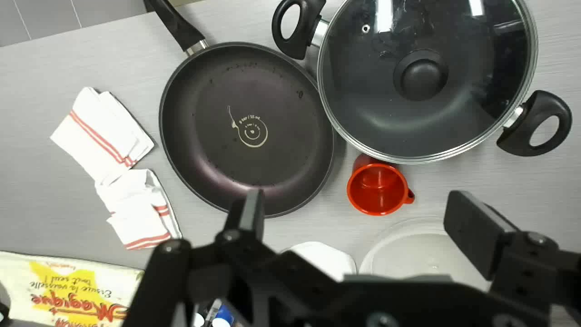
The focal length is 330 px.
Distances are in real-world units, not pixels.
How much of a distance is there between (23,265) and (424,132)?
1.077 m

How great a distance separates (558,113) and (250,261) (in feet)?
1.468

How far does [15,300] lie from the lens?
0.993 meters

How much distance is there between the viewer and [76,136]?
0.705m

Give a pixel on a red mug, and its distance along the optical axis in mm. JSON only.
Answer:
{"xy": [377, 190], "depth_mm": 601}

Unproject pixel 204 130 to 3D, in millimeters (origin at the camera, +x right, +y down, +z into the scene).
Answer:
(-166, -66, 636)

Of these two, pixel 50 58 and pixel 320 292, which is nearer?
pixel 320 292

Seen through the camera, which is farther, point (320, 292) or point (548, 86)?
point (548, 86)

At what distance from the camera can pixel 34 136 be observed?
74.3 cm

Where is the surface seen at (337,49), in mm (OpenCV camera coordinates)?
(59, -150, 431)

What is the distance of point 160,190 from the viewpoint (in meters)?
0.720

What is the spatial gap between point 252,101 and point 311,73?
0.379 ft

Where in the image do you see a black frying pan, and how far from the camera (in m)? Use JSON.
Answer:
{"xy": [254, 131], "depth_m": 0.616}

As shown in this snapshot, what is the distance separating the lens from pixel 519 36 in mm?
375

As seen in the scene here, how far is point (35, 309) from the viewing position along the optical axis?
986 mm

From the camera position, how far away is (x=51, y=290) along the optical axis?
0.934m

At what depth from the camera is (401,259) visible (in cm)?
64.0

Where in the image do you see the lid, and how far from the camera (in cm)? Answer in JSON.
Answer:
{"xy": [362, 91], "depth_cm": 47.0}

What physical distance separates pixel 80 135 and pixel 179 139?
0.247 m

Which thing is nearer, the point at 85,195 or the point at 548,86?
the point at 548,86
